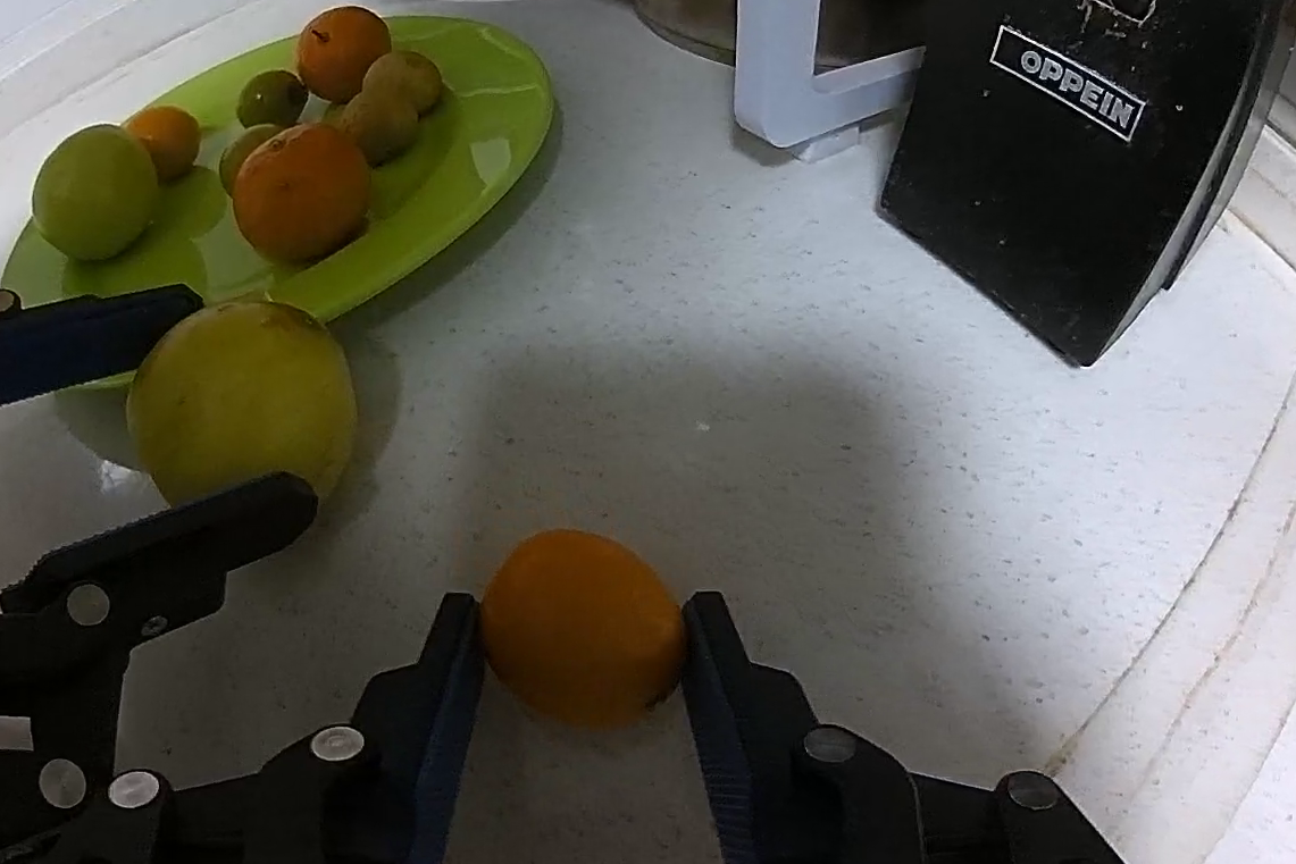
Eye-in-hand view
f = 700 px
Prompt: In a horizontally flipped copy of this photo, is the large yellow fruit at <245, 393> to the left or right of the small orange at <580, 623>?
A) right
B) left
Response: A

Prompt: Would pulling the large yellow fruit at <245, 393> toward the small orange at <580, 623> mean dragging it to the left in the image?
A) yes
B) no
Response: B

